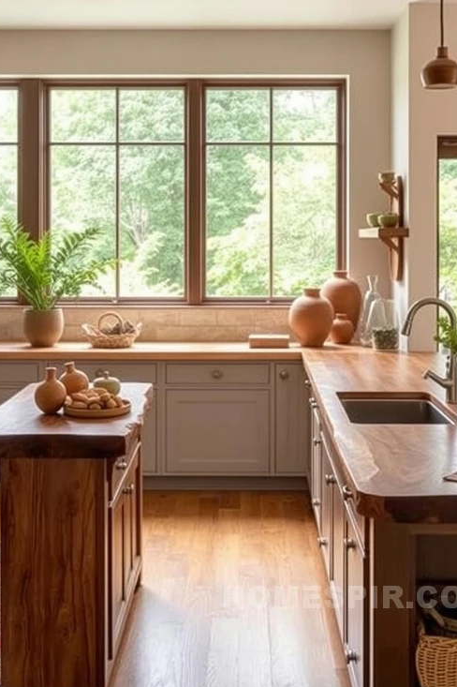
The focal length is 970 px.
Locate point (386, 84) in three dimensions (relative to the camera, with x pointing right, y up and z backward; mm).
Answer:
(989, 1620, -6026)

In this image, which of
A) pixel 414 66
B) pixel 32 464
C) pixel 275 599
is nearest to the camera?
pixel 32 464

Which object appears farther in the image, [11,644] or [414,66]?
[414,66]

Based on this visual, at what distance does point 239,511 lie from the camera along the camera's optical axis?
531cm

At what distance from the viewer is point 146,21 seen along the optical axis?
19.0 feet

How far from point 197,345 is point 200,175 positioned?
1.13 metres

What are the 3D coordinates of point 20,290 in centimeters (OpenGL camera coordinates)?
(-127, 33, -588)

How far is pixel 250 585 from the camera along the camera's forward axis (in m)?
4.13

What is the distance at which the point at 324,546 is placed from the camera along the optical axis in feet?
13.5

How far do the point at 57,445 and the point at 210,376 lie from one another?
279 centimetres

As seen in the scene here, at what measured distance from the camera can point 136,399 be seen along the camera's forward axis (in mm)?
3640

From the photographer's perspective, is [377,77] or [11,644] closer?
[11,644]

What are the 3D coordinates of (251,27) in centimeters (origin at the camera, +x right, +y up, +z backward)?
(14, 196, -595)

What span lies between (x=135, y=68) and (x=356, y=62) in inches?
54.6

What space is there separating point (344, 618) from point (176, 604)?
3.25ft

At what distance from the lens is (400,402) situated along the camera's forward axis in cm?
396

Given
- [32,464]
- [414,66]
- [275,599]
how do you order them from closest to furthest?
1. [32,464]
2. [275,599]
3. [414,66]

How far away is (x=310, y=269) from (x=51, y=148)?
6.10 feet

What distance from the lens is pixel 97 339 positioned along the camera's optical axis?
573 centimetres

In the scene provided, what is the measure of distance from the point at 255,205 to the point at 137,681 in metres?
3.68

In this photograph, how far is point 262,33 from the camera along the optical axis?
19.7 ft

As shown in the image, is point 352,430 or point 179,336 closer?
point 352,430

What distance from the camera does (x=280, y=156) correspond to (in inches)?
245
